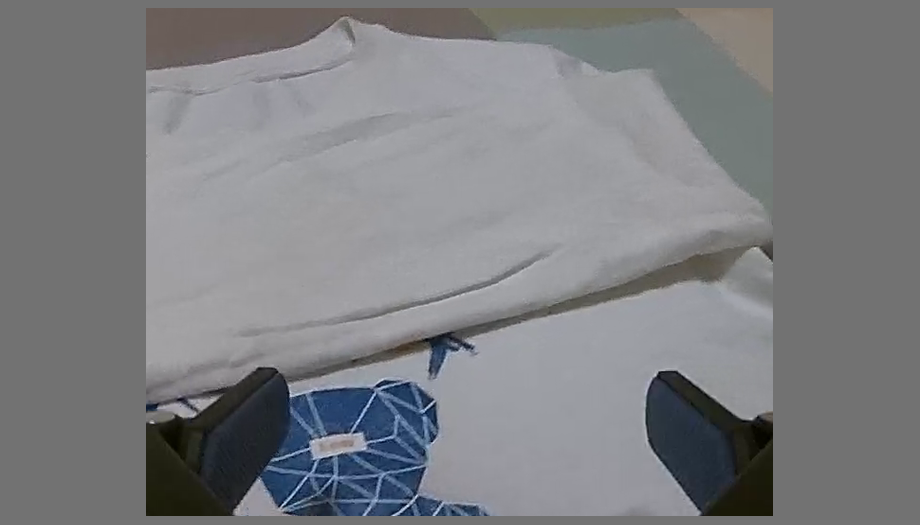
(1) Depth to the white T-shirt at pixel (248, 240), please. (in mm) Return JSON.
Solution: {"value_mm": 257}
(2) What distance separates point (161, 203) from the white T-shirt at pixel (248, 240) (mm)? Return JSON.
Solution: {"value_mm": 41}
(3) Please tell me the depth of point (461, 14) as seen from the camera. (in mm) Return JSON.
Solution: {"value_mm": 416}
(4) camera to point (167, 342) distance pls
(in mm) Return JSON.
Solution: {"value_mm": 212}
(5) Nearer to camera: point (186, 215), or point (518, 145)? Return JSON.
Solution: {"value": "point (186, 215)"}
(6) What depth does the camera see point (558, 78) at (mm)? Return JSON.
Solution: {"value_mm": 368}
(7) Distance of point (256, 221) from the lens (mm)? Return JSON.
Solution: {"value_mm": 264}
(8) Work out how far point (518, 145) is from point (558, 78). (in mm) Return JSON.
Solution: {"value_mm": 71}
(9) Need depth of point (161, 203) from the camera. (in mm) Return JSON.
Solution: {"value_mm": 261}
